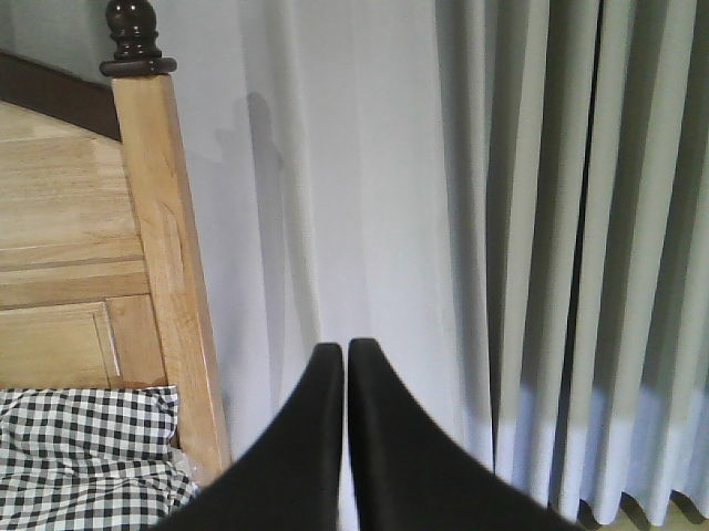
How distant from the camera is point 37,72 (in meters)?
0.696

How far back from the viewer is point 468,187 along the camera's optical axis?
3.137 feet

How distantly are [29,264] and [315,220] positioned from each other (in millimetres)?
399

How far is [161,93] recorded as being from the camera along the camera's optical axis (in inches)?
27.27

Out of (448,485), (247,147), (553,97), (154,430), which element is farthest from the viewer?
(553,97)

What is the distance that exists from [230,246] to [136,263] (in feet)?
0.562

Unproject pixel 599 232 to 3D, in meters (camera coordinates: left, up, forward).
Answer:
(-0.453, 0.016, 0.986)

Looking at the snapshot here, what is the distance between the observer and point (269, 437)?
0.269 ft

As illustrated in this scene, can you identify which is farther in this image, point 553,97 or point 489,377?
point 489,377

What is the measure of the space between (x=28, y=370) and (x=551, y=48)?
0.959 m

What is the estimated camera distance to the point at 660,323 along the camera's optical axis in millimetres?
1124

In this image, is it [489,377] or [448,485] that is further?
[489,377]

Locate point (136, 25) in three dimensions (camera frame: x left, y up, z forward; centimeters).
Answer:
(25.1, 26.2, 67.1)

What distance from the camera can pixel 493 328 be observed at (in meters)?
1.061

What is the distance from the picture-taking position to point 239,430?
3.080ft

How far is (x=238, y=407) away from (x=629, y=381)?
0.772 metres

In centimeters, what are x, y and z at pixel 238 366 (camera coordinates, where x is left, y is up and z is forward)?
(17.8, -21.1, 93.1)

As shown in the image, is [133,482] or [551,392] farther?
[551,392]

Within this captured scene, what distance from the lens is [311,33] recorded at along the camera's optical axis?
0.786 metres

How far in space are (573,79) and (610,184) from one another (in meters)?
0.195

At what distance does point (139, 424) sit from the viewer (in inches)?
31.11

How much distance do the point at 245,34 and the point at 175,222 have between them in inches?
11.93

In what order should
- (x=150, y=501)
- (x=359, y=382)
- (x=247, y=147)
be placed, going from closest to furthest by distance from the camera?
(x=359, y=382), (x=150, y=501), (x=247, y=147)
